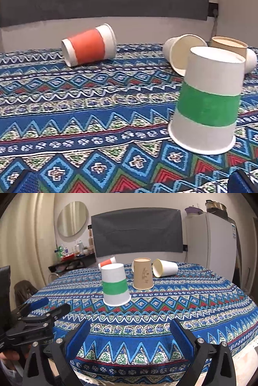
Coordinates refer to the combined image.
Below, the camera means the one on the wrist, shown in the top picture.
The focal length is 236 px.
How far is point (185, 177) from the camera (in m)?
0.189
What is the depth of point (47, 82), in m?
0.362
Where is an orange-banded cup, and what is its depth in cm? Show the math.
Pixel: (89, 45)
Opposite edges: (62, 51), (116, 39)
Span in the image = sqrt((116 - 62)**2 + (51 - 39)**2) = 55 px
Actual span ~ 10.2 cm
Depth = focal length * actual span / span in the image = 236 * 10.2 / 55 = 43.8 cm
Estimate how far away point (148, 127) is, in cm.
26.0
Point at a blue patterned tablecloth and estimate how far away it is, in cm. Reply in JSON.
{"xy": [56, 132], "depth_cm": 24.2}
